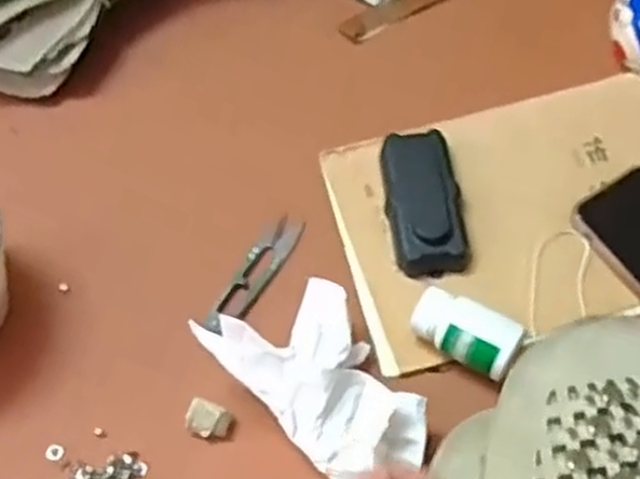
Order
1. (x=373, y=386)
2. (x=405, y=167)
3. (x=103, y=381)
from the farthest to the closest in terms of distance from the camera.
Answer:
(x=405, y=167)
(x=103, y=381)
(x=373, y=386)

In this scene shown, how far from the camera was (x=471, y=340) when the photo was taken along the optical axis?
530mm

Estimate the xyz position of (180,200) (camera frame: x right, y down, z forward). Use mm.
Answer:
(-98, -27, 632)

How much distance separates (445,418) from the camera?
0.52 m

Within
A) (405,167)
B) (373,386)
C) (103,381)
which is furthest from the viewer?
(405,167)

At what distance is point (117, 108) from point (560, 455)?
0.43 m

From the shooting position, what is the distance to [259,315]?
580mm

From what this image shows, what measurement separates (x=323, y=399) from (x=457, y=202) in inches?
7.39

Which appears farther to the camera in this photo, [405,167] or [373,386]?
[405,167]

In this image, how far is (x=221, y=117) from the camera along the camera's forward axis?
2.196 feet

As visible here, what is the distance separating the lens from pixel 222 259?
601 millimetres

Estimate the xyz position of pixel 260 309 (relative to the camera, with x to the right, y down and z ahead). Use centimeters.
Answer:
(-3.9, 4.7, 58.4)

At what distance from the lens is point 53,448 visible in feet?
1.77

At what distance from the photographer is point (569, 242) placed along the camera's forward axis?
0.60 metres

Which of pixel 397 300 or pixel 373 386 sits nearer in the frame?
pixel 373 386

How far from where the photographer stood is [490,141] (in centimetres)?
63.1

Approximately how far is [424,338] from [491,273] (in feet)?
0.24

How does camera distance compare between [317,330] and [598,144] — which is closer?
[317,330]

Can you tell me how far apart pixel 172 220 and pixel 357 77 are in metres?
0.19

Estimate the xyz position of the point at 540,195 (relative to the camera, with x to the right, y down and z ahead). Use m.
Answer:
(0.157, -0.031, 0.613)

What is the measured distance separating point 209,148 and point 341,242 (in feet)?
0.41

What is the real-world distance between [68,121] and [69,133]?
11mm

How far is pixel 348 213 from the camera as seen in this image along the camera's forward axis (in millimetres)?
622
